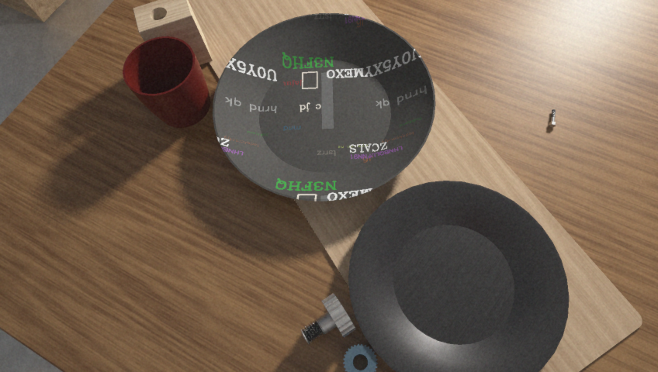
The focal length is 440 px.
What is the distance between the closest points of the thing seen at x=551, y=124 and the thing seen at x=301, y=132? 13 cm
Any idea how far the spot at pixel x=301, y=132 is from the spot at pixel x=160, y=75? 18 cm
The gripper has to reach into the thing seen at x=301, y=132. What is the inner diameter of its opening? 24 cm
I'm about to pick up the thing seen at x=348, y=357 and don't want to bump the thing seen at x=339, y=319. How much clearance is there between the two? 1 cm
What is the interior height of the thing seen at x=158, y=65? 7 cm
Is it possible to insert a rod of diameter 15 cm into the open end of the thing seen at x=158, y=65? nope
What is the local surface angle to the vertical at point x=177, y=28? 0°
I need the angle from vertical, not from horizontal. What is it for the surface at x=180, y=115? 6°
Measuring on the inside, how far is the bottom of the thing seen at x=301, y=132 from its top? 3 cm
